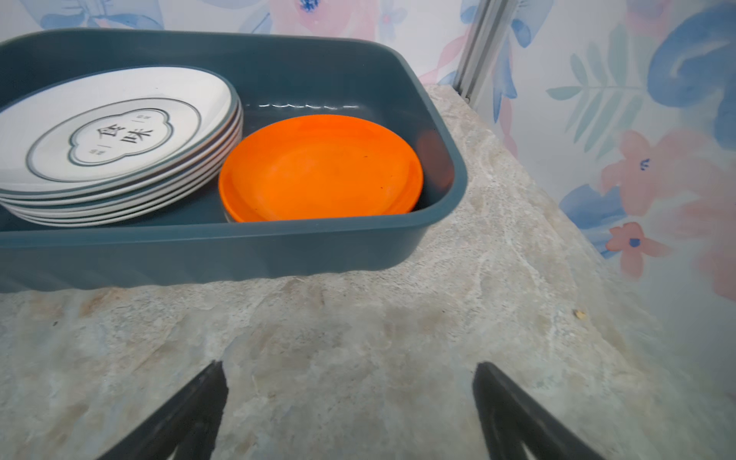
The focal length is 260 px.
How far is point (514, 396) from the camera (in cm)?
7.5
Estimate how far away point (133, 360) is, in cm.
14.9
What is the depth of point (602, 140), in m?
0.255
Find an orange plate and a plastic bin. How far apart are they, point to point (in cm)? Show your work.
Orange plate: pixel (318, 166), depth ≈ 22.6 cm
Plastic bin: pixel (289, 75), depth ≈ 29.3 cm
Offset in the image plane ≈ 11.9 cm
Depth offset = 29.3 − 22.6 = 6.7 cm
Distance = √(offset in the image plane² + depth offset²) = √(11.9² + 6.7²) = 13.7 cm
